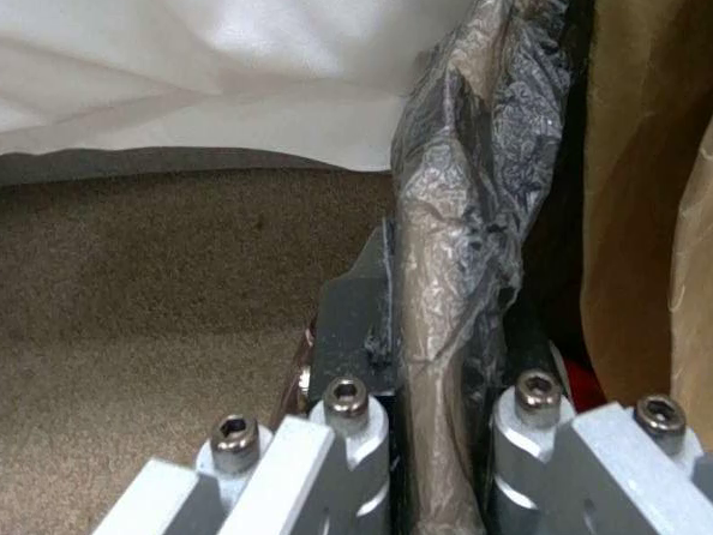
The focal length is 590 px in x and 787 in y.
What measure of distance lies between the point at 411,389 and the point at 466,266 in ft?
0.07

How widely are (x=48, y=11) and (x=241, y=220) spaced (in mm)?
344

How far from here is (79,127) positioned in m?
0.29

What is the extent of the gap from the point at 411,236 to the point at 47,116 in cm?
22.6

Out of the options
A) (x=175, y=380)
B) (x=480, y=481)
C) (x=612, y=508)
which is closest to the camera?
(x=612, y=508)

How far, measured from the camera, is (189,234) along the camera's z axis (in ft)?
1.83

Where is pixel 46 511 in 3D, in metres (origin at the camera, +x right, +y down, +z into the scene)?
(-0.245, 0.144, 0.473)

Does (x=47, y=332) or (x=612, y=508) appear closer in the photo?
(x=612, y=508)

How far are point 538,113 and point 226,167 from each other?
49.0cm

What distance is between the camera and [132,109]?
0.28m

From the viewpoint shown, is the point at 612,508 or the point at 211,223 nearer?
the point at 612,508

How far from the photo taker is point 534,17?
0.13 m

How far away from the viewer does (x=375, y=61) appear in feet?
0.70

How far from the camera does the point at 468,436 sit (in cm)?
10.4

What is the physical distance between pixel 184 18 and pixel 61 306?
39.8 centimetres

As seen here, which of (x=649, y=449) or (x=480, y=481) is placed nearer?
(x=649, y=449)

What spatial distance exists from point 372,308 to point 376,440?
1.06 inches

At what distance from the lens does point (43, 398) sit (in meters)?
0.51

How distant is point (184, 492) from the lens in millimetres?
84

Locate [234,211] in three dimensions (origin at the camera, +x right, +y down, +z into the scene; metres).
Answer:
(-0.116, -0.041, 0.562)

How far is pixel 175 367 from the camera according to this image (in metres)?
0.51

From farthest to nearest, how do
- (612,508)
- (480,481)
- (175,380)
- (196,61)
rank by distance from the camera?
(175,380), (196,61), (480,481), (612,508)

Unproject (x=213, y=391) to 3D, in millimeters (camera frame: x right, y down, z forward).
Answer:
(-120, 77, 497)
